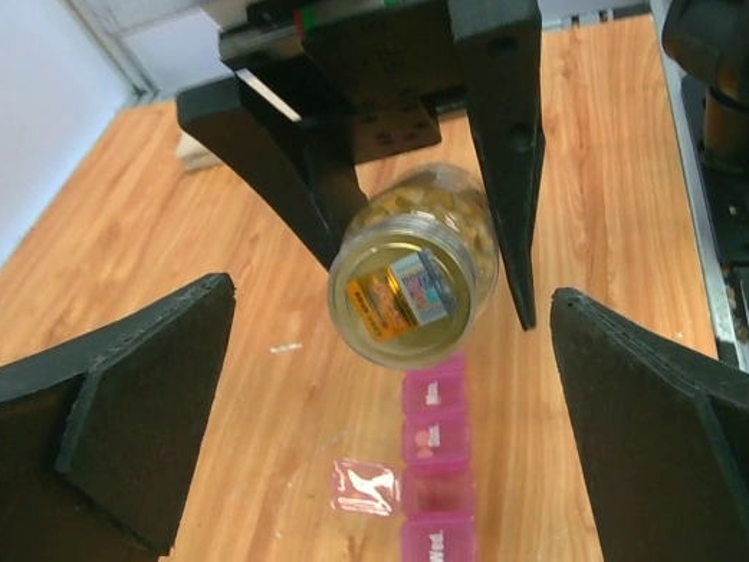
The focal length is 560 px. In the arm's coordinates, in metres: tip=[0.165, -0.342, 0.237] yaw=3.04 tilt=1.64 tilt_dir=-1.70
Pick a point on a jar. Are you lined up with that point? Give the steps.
Jar: pixel (414, 270)
Spot straight below the gripper: (389, 292)
Error right in the picture ≈ 0.009 m
Error up in the picture ≈ 0.000 m
Picture right, in the arm's axes = (cos(yaw), sin(yaw)) = (cos(3.04), sin(3.04)) = (-0.995, 0.101)
Picture up, in the arm's axes = (-sin(yaw), cos(yaw)) = (-0.101, -0.995)
Move = error right × picture right + error up × picture up = 0.009 × (-0.995, 0.101) + 0.000 × (-0.101, -0.995) = (-0.009, 0.001) m
Target = tip + move = (0.165, -0.342) + (-0.009, 0.001) = (0.156, -0.341) m
Distance to move = √((-0.009)² + 0.001²) = 0.009 m
Lined up (within 0.02 m)? 0.009 < 0.02, so yes
